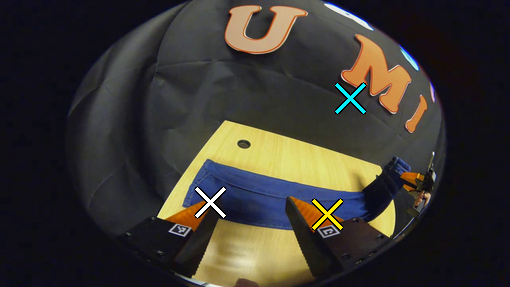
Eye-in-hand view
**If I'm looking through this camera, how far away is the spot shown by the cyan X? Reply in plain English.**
It's roughly 10.3 inches from the lens.

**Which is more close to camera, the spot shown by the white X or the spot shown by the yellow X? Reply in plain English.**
The spot shown by the yellow X is closer.

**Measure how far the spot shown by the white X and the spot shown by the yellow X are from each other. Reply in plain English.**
Estimated: 4.7 inches.

